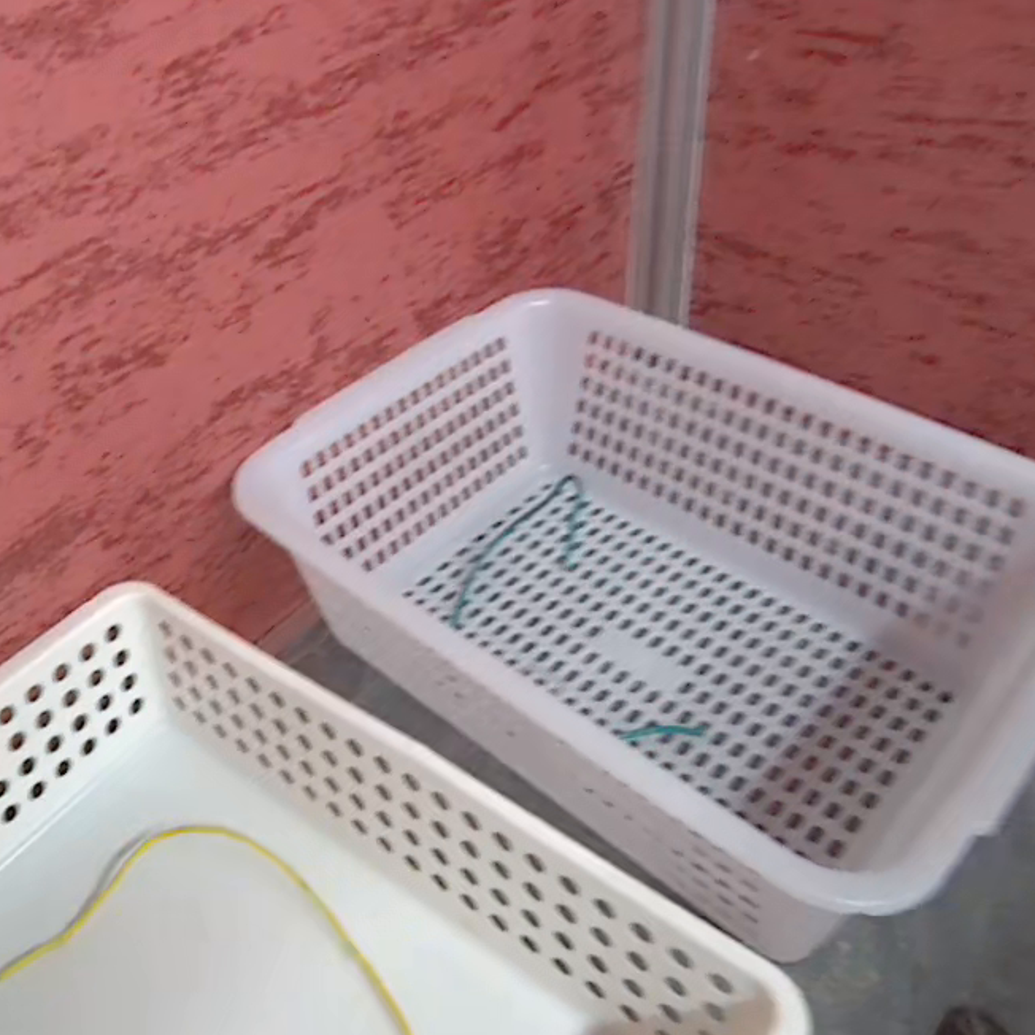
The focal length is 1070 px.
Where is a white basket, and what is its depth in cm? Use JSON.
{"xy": [808, 573], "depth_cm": 58.1}
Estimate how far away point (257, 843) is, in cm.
48.7
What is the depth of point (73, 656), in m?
0.493
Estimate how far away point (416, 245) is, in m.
0.607
